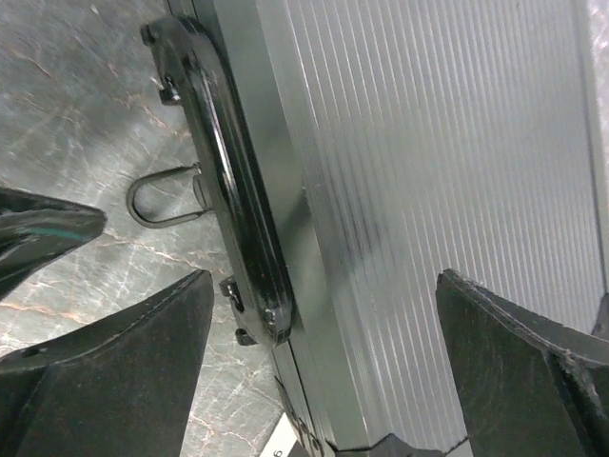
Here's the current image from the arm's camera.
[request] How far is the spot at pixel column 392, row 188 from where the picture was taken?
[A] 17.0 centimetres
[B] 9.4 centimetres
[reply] A
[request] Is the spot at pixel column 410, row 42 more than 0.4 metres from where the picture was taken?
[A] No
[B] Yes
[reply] A
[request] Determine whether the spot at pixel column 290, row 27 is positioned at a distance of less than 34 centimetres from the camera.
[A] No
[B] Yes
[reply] B
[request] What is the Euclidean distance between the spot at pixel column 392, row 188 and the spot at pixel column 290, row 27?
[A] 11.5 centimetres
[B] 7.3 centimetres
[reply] B
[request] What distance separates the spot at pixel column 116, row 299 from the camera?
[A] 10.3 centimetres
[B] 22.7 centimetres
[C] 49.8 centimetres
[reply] B
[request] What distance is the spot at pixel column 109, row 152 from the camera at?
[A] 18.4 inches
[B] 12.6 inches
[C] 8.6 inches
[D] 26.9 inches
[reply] C
